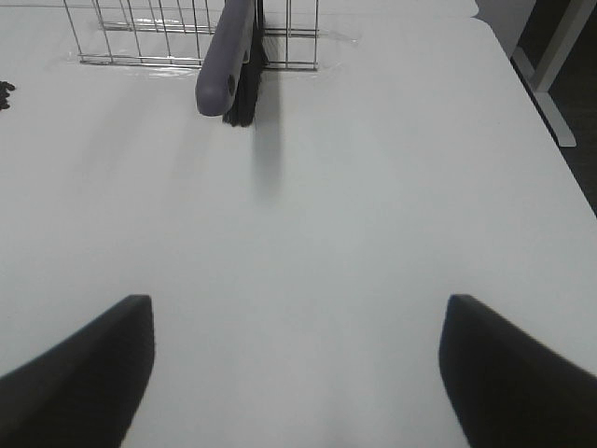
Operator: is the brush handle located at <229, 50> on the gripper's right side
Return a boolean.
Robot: false
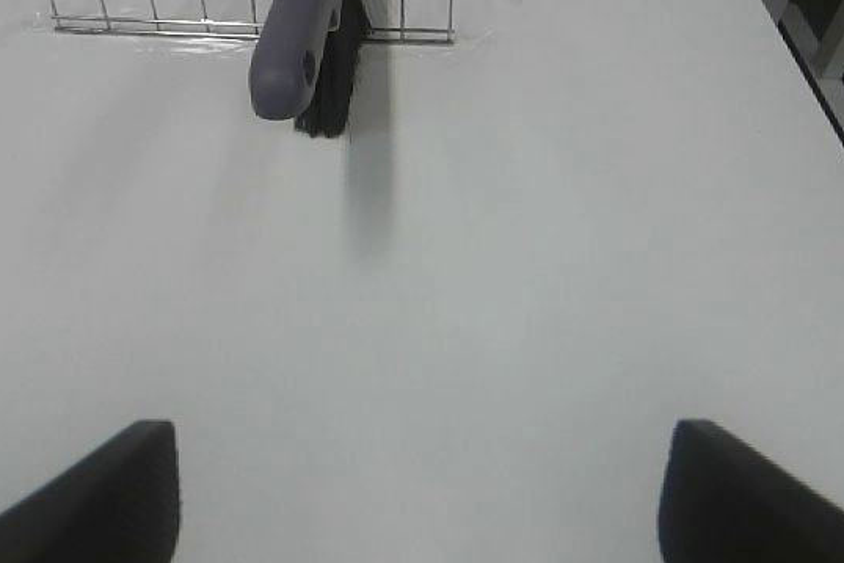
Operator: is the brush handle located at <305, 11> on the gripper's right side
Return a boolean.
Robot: false
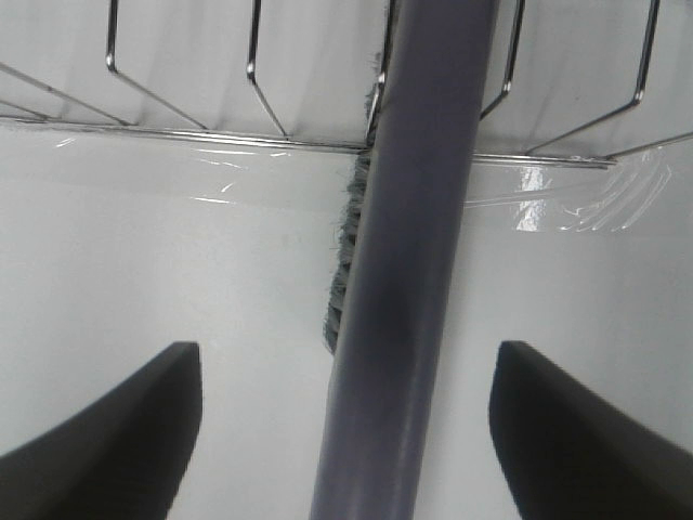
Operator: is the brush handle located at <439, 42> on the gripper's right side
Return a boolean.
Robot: true
